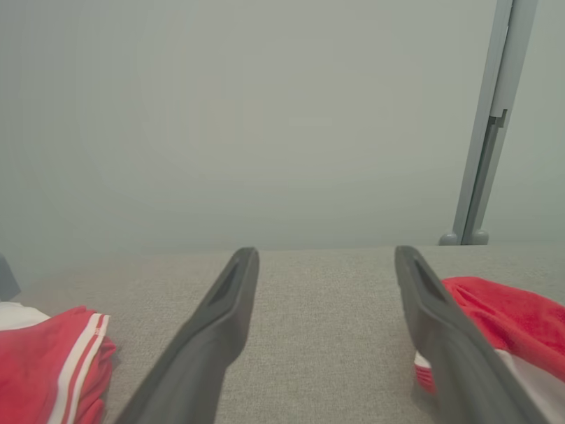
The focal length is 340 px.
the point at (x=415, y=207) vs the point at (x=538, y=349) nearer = point at (x=538, y=349)
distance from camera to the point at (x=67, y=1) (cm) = 57.5
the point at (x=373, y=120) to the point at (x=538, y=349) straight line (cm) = 52.4
